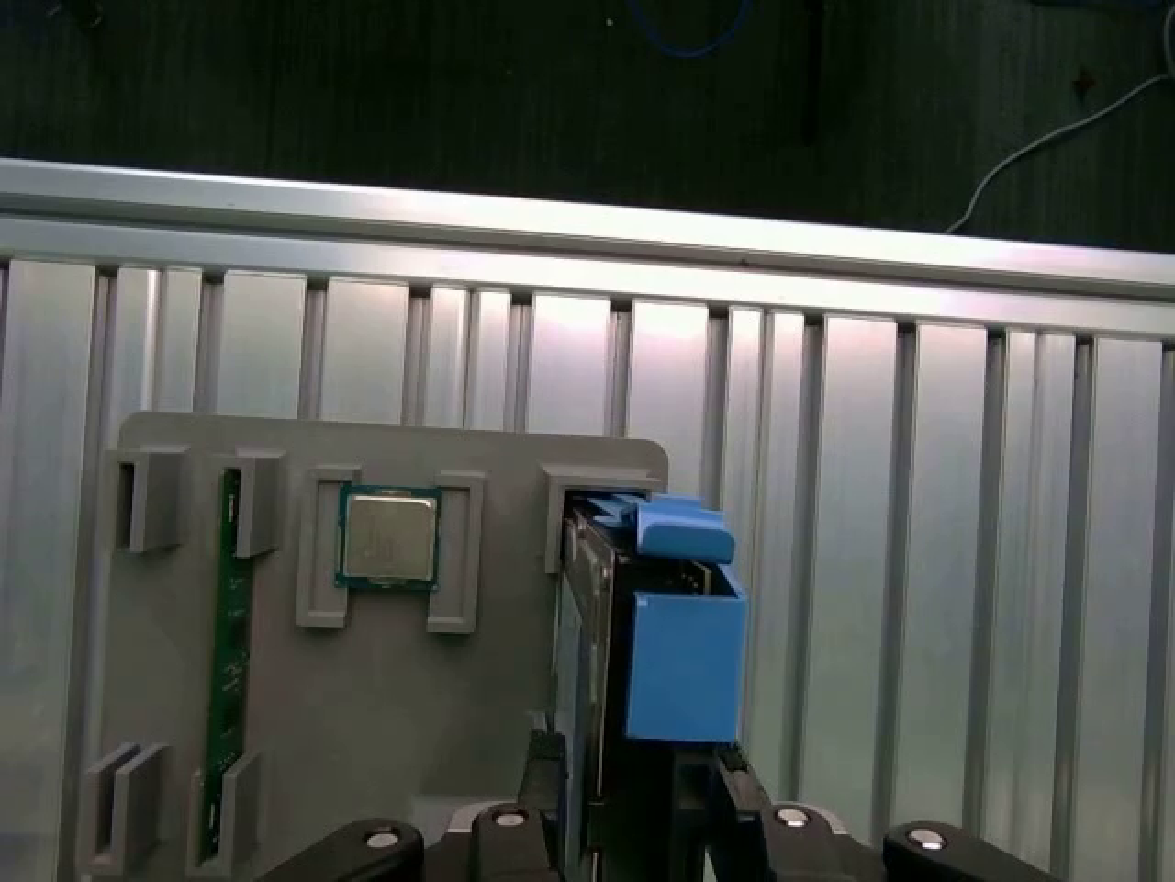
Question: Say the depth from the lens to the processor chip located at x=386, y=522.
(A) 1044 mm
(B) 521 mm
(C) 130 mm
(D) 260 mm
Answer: D

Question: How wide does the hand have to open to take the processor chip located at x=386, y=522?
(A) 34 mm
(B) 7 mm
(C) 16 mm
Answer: A

